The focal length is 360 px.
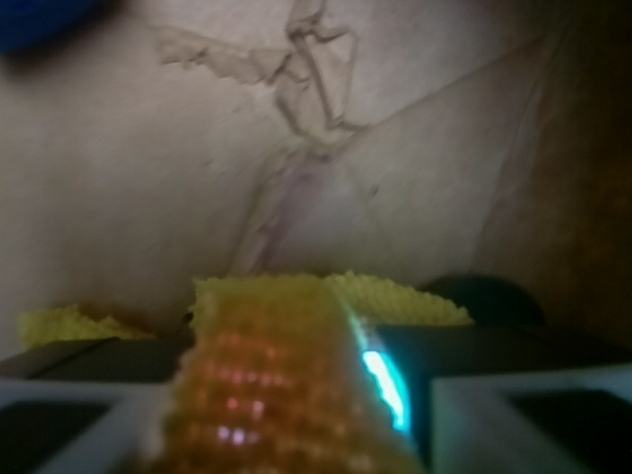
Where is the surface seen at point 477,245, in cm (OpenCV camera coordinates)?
(3.8, 0.2, 8.6)

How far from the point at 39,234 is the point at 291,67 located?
0.063 meters

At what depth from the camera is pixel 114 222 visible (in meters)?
0.074

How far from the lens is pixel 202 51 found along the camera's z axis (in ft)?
0.227

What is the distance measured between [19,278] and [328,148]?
0.241 feet

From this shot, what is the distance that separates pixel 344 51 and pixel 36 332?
9.0cm

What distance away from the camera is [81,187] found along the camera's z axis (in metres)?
0.070

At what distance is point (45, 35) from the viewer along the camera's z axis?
0.198 feet

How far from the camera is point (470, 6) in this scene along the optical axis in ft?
0.240

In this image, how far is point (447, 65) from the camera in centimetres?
7.6

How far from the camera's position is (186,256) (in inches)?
3.13

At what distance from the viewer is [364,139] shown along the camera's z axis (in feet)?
0.253

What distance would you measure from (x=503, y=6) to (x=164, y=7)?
0.070 m

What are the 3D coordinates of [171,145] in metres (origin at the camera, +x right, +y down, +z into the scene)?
(-0.030, -0.019, 0.073)

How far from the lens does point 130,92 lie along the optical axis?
6.8cm

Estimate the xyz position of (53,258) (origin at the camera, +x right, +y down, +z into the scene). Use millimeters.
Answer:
(-57, 5, 73)

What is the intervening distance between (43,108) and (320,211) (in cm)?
6.0

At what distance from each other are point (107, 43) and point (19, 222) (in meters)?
0.041

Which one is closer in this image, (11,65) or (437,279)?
(11,65)
